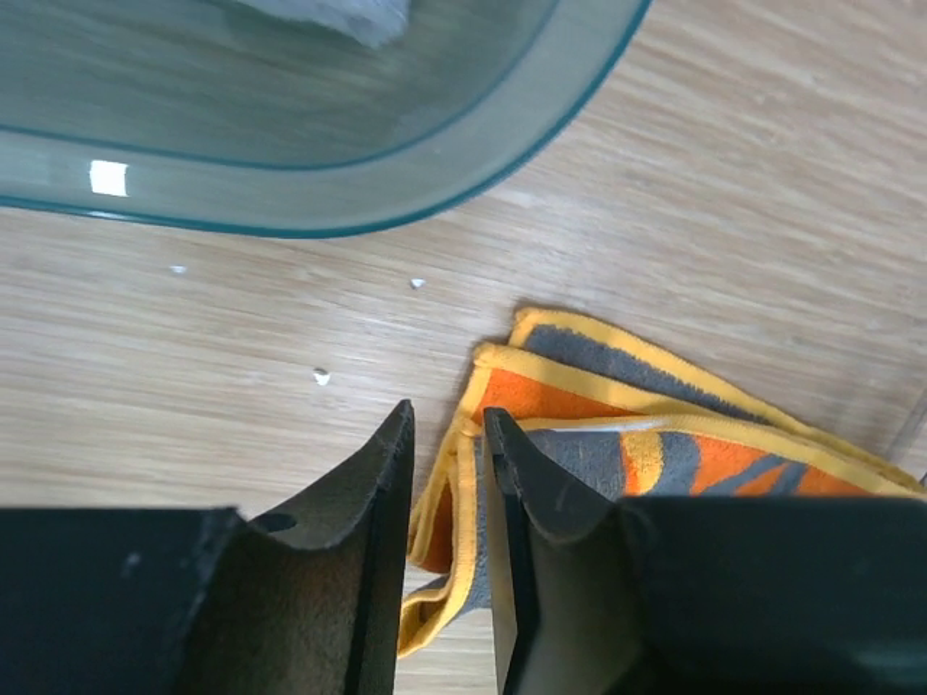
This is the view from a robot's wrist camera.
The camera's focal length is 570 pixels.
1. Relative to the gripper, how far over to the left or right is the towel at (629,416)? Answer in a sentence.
For the fingers to line up with the towel at (629,416), the hand should shift 7.3 centimeters right.
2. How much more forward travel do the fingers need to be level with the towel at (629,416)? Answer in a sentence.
The axial distance from the jaws to the towel at (629,416) is 5.0 centimeters.
